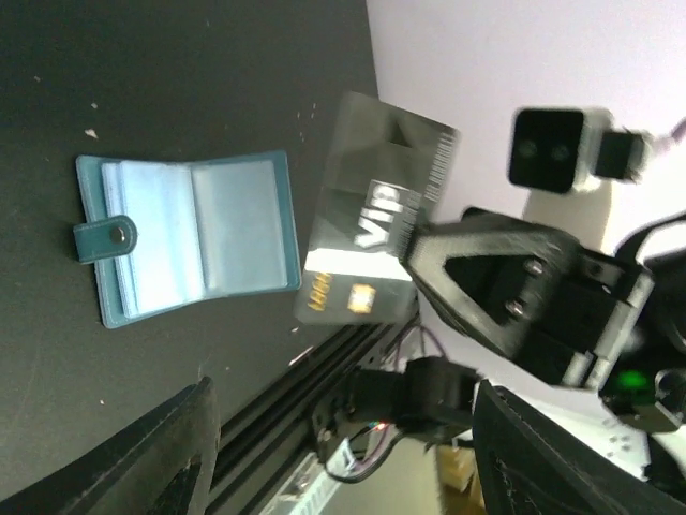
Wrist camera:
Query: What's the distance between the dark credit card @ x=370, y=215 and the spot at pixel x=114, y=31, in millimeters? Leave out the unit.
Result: 230
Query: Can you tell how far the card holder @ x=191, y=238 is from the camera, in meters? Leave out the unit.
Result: 0.301
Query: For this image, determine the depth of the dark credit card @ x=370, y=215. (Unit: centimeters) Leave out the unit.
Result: 16.2
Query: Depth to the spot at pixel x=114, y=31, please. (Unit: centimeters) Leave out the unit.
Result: 26.7
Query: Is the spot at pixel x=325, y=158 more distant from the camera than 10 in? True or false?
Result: True.
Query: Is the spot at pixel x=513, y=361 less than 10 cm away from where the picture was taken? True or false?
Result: False.
